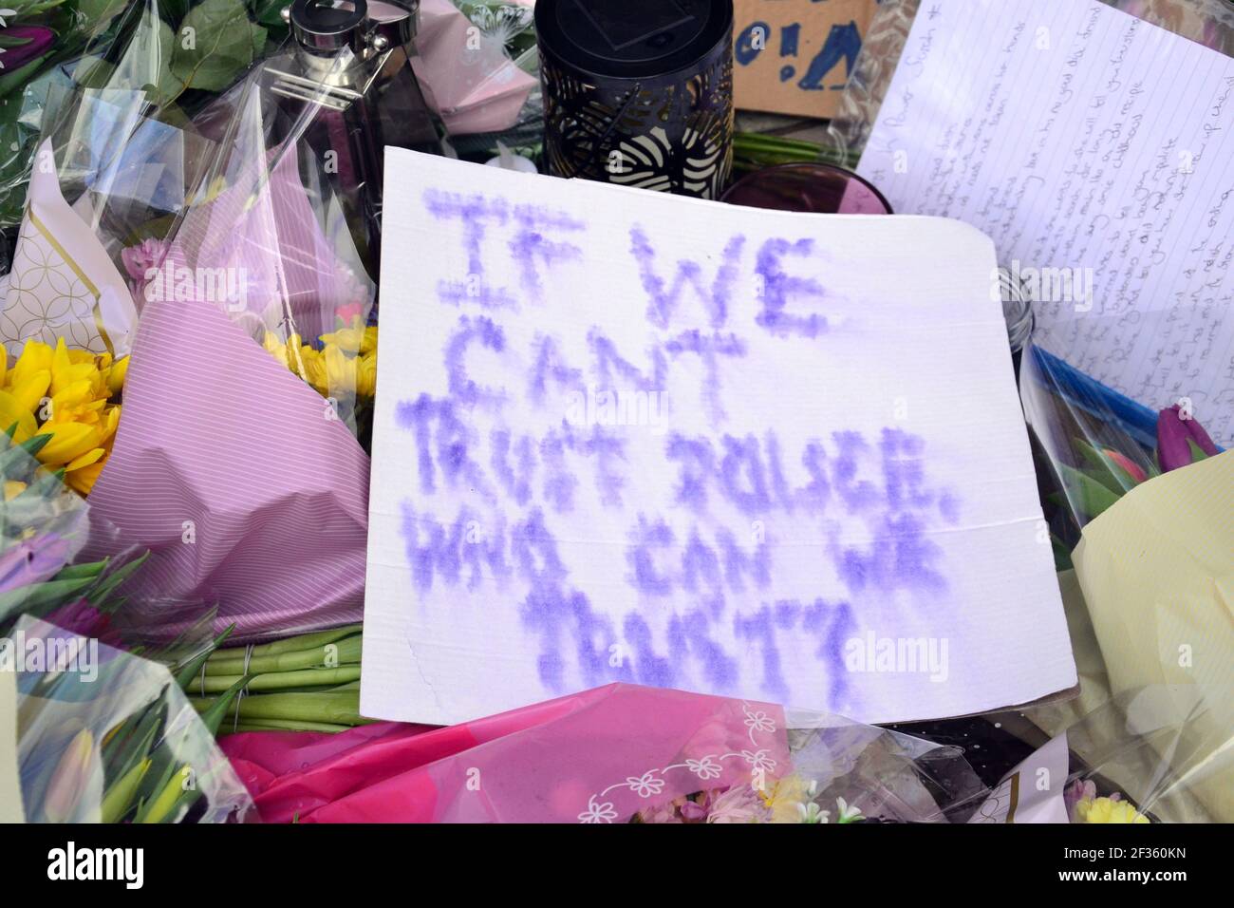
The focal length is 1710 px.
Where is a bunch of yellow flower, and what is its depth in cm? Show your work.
Pixel: (332, 360)
Edge pixels: (263, 345), (377, 367)
Span in the image = √((377 - 263)² + (367 - 345)²) = 116 px
Actual span ≈ 6.0 cm
Distance from the camera = focal length × actual span / span in the image = 1710 × 6.0 / 116 = 88.4 cm
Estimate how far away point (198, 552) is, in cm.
83.5
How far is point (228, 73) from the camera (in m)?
1.007
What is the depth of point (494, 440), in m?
0.888
